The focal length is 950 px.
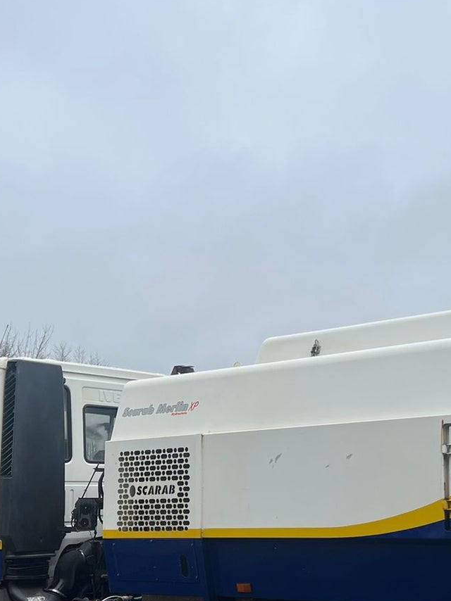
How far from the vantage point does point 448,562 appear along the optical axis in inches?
176

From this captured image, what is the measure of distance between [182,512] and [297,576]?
3.14ft

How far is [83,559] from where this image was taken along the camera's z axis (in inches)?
281

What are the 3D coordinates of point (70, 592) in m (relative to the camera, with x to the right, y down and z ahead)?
(-1.18, 2.22, 7.18)

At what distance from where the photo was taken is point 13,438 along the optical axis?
736 centimetres

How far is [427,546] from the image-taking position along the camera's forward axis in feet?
15.0

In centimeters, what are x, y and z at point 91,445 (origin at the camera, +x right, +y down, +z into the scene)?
(-108, 118, 783)

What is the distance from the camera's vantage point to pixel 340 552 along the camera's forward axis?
4.94 m

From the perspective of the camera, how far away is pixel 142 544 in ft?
19.8

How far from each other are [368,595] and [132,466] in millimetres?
1995

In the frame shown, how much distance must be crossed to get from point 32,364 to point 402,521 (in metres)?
3.82

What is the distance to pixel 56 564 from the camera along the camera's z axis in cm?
723

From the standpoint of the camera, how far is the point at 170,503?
5.91 m

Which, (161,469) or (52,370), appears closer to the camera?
(161,469)

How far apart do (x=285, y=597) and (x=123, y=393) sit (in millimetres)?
1909

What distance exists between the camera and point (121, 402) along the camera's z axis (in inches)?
256

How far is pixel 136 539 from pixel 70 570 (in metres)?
1.34

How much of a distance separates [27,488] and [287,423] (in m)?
2.81

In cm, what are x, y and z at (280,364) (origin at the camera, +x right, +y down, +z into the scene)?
(32, 37, 556)
